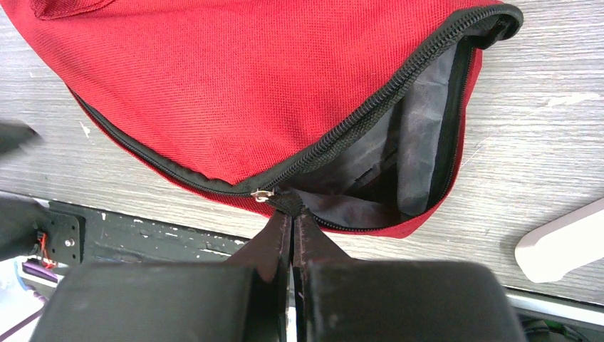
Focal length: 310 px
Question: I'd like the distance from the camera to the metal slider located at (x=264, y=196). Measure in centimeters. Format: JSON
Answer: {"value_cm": 14.3}

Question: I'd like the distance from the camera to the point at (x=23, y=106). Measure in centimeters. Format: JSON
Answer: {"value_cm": 42.3}

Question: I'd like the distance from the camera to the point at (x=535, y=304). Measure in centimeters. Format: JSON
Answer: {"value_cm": 24.3}

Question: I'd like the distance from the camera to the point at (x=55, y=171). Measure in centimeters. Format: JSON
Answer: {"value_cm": 41.6}

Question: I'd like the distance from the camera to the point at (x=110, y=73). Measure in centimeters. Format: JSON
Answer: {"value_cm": 16.6}

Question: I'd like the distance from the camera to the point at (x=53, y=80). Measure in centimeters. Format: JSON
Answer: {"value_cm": 39.8}

